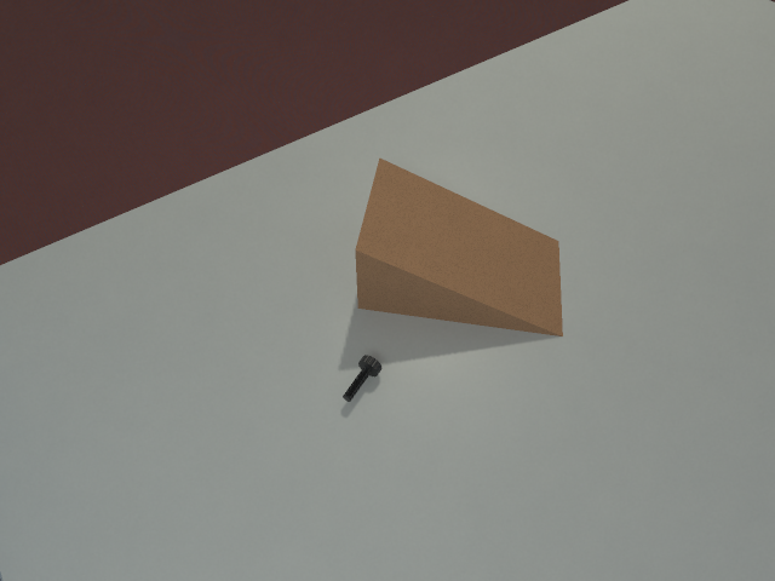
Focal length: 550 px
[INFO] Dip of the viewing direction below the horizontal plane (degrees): 52
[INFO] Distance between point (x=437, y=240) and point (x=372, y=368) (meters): 0.130
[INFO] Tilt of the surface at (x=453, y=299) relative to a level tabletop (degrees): 90
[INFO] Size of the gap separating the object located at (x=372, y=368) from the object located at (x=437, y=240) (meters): 0.057
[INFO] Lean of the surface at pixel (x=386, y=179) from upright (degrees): 67
